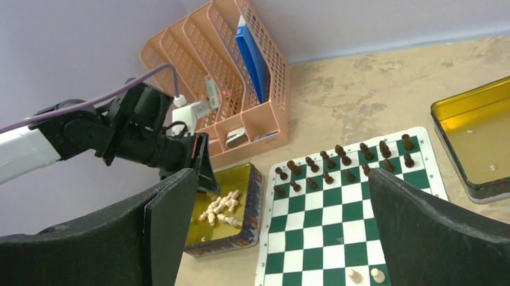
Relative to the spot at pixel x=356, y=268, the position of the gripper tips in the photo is higher.
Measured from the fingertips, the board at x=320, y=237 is 393 mm away.
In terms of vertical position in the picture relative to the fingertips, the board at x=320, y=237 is further down.
